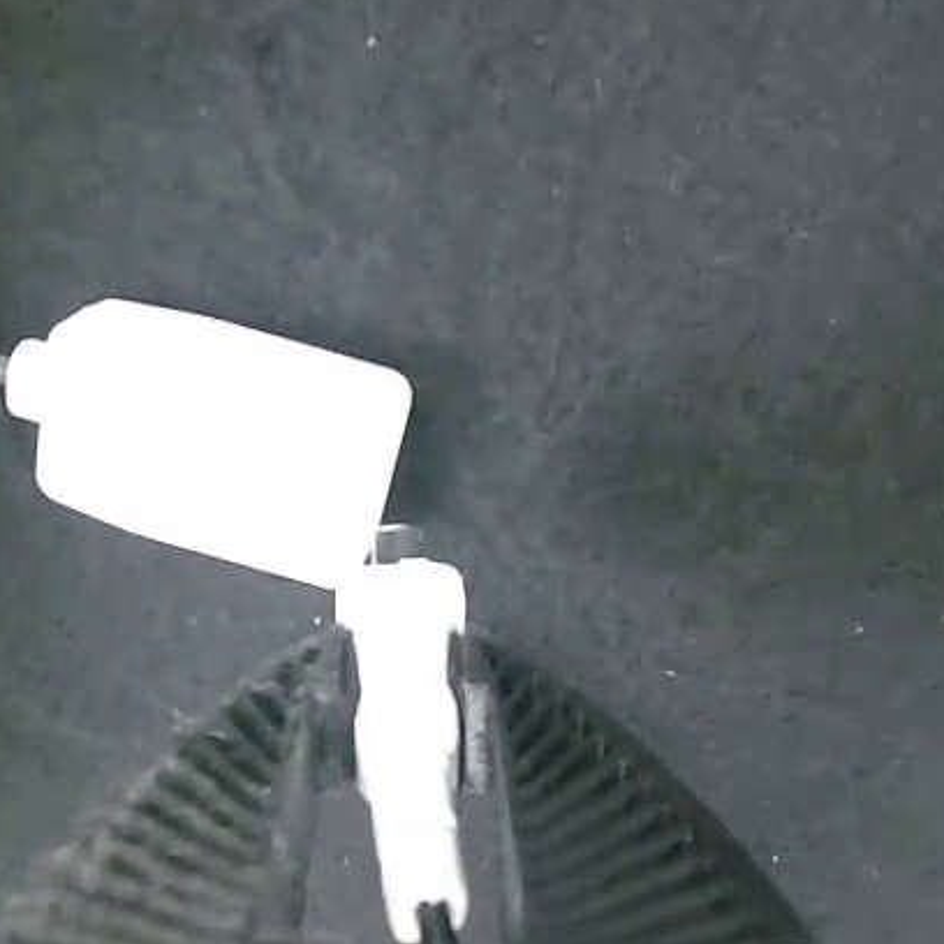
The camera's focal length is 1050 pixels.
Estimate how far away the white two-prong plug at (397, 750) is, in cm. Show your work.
Physical span ≈ 1.2 cm
Edges: (356, 751), (462, 750)
Apparent span = √((462 − 356)² + (751 − 750)²) = 106 px
Depth = focal length × physical span ÷ apparent span = 1050 × 1.2 ÷ 106 = 11.9 cm
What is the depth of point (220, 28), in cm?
13.7
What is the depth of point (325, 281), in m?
0.151
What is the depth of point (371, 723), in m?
0.122
